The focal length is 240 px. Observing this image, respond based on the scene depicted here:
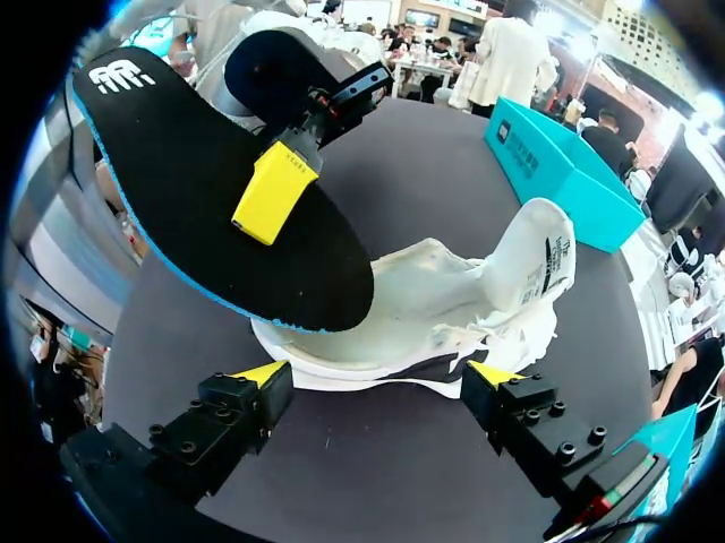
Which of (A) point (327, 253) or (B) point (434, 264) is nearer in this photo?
(A) point (327, 253)

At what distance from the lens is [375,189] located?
1.147ft

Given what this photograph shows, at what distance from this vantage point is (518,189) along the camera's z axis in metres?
0.388

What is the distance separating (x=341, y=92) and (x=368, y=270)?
11.5 centimetres

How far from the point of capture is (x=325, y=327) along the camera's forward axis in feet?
0.356

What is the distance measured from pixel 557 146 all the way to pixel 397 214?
0.624 m

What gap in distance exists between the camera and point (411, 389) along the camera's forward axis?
0.682ft

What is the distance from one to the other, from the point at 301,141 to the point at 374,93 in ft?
0.199

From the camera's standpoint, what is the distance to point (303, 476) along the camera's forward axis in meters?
0.152

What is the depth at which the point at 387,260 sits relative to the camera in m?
0.163

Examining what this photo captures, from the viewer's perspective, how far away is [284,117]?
0.126 m

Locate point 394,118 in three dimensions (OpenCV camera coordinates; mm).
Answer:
(42, -424, 527)

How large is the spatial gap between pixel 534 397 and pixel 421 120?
0.675 m

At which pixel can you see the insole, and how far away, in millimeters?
[216,204], 75 millimeters

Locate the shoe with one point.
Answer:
(453, 307)

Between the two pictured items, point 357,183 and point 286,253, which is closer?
point 286,253

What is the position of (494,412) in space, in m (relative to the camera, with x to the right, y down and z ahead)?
(0.044, 0.051, 0.072)

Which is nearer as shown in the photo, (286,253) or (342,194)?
(286,253)

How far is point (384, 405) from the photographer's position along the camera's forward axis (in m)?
0.198
